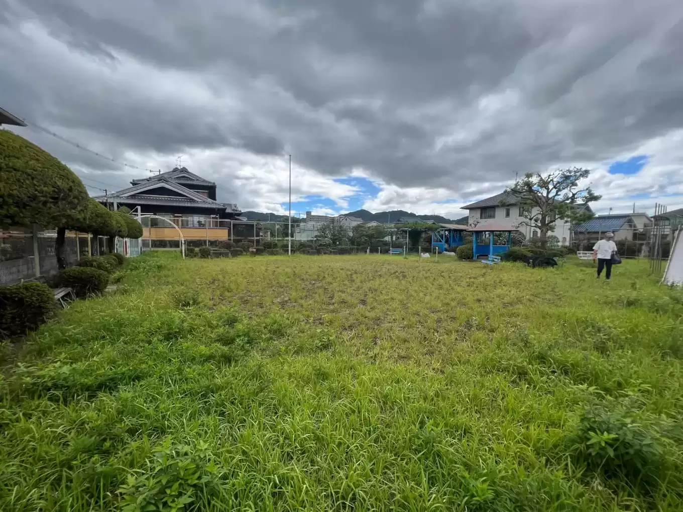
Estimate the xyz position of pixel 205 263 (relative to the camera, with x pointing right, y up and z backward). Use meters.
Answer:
(-5.74, -0.33, -12.20)

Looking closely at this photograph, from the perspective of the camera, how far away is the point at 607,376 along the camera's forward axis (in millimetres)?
2557

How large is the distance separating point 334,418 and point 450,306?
3927 millimetres

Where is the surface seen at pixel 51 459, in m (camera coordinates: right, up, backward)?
(-1.62, -1.14, -1.62)

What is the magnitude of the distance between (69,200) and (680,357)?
7.40m

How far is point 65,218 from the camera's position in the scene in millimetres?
4176

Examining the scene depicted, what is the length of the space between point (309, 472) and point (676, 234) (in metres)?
11.9

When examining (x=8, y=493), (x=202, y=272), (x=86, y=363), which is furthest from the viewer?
(x=202, y=272)

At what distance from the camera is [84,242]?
9.13 metres

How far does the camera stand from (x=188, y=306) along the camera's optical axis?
16.5 ft

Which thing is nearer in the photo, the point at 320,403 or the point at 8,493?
the point at 8,493

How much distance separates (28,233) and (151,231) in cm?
1401

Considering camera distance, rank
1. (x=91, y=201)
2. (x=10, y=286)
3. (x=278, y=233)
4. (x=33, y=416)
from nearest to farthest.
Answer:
(x=33, y=416) < (x=10, y=286) < (x=91, y=201) < (x=278, y=233)

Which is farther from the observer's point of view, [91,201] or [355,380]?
[91,201]

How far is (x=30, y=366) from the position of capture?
8.40 ft

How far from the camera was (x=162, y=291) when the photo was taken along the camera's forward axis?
6.02 m

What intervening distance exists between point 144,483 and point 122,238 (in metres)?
14.6

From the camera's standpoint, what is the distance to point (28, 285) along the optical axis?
3.60m

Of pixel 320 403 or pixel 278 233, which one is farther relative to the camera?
pixel 278 233

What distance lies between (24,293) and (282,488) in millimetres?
4133

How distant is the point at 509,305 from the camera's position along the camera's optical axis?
5.40 m

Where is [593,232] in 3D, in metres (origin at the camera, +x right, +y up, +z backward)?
(20.69, 1.91, -23.77)

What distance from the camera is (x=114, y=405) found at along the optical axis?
2.01 m
